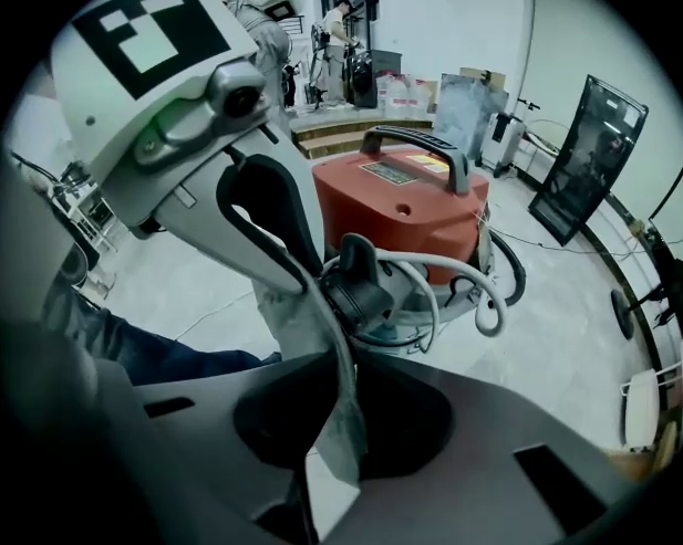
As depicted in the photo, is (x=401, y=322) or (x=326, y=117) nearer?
(x=401, y=322)

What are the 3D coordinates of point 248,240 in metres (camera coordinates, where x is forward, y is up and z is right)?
(0.087, 0.018, -0.053)

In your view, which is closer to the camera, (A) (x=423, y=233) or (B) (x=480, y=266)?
(A) (x=423, y=233)

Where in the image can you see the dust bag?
(300, 324)

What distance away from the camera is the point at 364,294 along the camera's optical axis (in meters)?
0.134

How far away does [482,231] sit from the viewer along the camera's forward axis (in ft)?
0.487

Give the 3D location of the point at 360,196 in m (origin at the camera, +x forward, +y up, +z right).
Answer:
(0.132, 0.064, 0.016)

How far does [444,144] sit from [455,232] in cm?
9.2

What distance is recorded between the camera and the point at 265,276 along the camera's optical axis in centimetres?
9.9

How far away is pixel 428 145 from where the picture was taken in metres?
0.125

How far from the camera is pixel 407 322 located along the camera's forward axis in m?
0.188

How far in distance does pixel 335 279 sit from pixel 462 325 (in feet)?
1.833

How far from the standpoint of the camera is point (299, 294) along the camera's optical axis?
0.123 meters

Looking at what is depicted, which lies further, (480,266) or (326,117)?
(326,117)

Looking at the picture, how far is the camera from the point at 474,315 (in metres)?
0.486

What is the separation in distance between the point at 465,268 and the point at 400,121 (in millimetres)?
2421

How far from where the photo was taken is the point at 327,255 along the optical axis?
0.594 feet

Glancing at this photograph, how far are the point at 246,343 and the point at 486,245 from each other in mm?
703
